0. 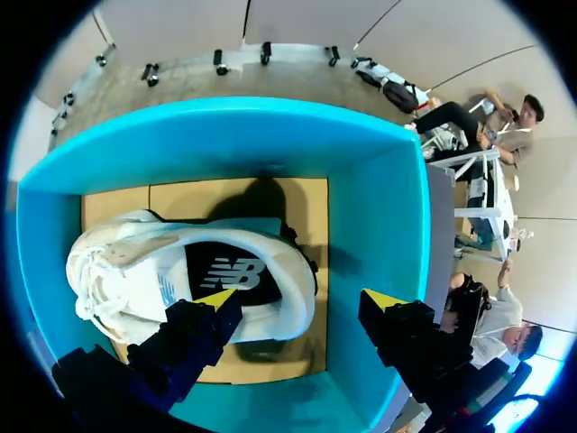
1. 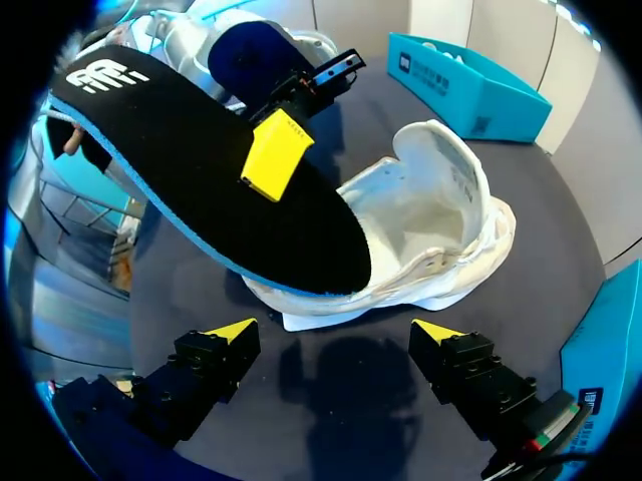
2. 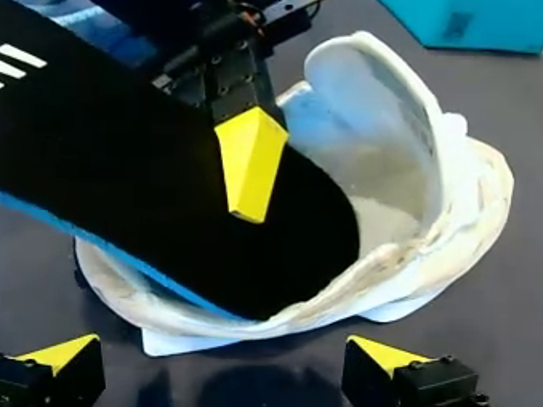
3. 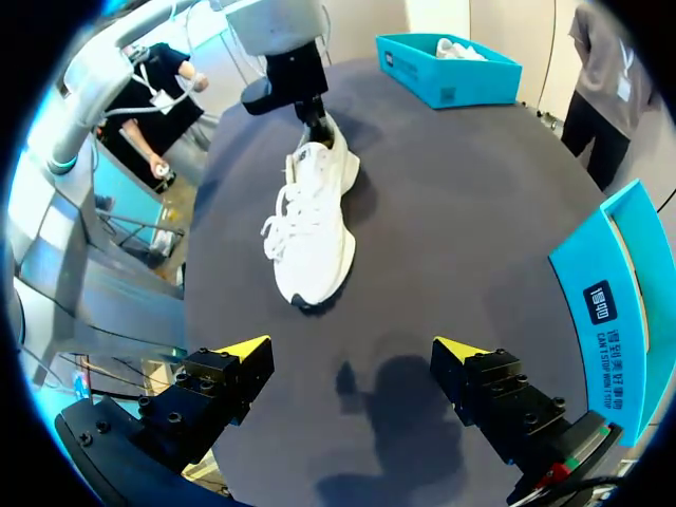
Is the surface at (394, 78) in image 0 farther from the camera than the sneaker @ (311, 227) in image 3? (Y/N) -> Y.
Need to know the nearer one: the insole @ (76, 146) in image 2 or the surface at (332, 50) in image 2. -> insole @ (76, 146) in image 2
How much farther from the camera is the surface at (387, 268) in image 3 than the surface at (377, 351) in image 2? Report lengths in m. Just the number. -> 0.208
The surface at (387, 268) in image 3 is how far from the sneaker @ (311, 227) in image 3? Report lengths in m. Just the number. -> 0.115
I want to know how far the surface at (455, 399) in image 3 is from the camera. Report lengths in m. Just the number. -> 0.078
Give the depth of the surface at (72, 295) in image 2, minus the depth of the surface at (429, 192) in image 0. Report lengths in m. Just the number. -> -0.090
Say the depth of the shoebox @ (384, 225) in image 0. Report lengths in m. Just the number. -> 0.128
